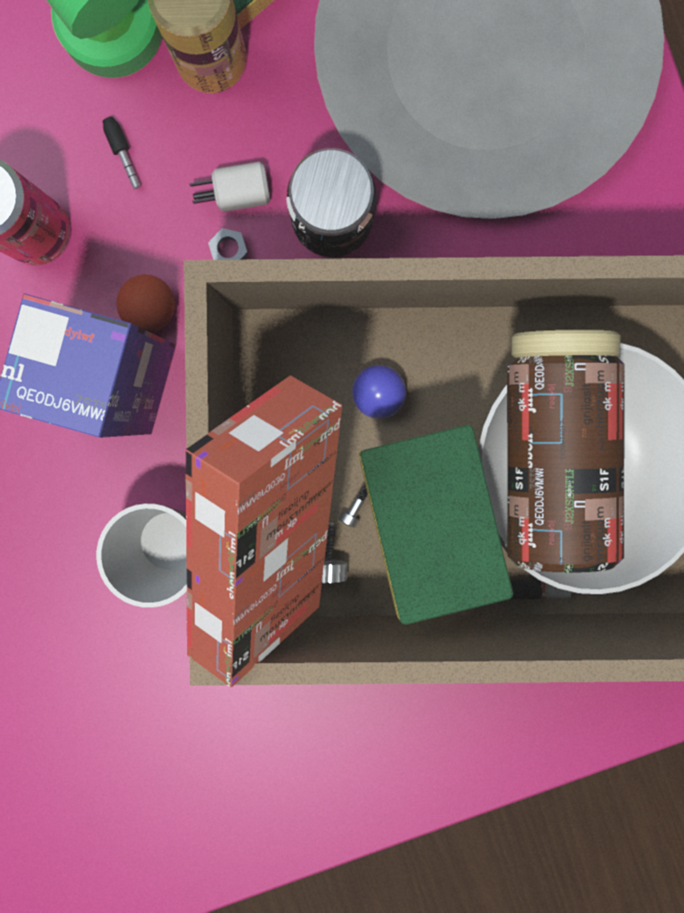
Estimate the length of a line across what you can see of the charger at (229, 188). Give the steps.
Actual size ~ 3.0 cm
Endpoints: (226, 168), (233, 210)
Size in the image = sqrt((233 - 226)**2 + (210 - 168)**2) = 43 px
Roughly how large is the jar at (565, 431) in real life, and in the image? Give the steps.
Actual size ~ 14.7 cm
Endpoints: (565, 330), (565, 571)
Size in the image = 571 - 330 = 241 px
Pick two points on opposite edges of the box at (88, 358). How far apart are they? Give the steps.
Actual size ~ 7.0 cm
Endpoints: (69, 428), (101, 315)
Size in the image = sqrt((101 - 69)**2 + (428 - 315)**2) = 117 px
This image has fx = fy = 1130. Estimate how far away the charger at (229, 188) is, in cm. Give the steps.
Distance from the camera = focal length * actual size / size in the image = 1130 * 3.0 / 43 = 78.8 cm
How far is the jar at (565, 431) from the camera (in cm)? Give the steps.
Distance from the camera = focal length * actual size / size in the image = 1130 * 14.7 / 241 = 68.9 cm
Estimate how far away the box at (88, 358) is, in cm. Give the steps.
Distance from the camera = focal length * actual size / size in the image = 1130 * 7.0 / 117 = 67.6 cm
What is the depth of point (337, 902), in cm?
170.2
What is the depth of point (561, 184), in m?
0.836
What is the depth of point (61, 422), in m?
0.673
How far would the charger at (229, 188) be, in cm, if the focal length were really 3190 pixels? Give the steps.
Distance from the camera = focal length * actual size / size in the image = 3190 * 3.0 / 43 = 222.6 cm
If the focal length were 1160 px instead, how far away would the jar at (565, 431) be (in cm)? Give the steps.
Distance from the camera = focal length * actual size / size in the image = 1160 * 14.7 / 241 = 70.8 cm
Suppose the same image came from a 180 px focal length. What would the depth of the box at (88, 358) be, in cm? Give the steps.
Distance from the camera = focal length * actual size / size in the image = 180 * 7.0 / 117 = 10.8 cm
